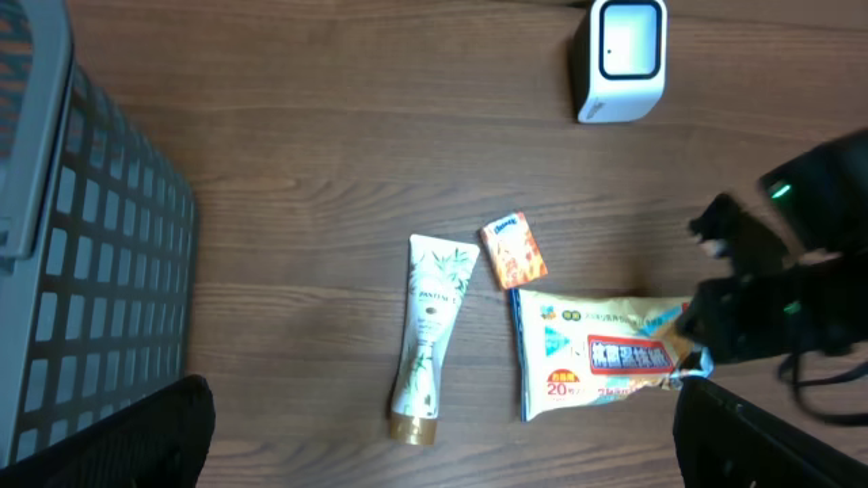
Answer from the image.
Question: How far should the end effector advance along its axis to be level with the orange box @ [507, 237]? Tell me briefly.
Answer: The orange box: 36.9cm.

Question: Along the tool's pointing axis, how far past the tip is the white Pantene tube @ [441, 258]? Tell me briefly.
Answer: Around 35.5cm forward.

Question: By how much, and which way, is the white Pantene tube off to the side of the gripper? Tell me briefly.
Answer: 0.6cm right, approximately.

Question: Left or right: where is the orange box relative to the jaws? Tell me briefly.
Answer: My answer: right.

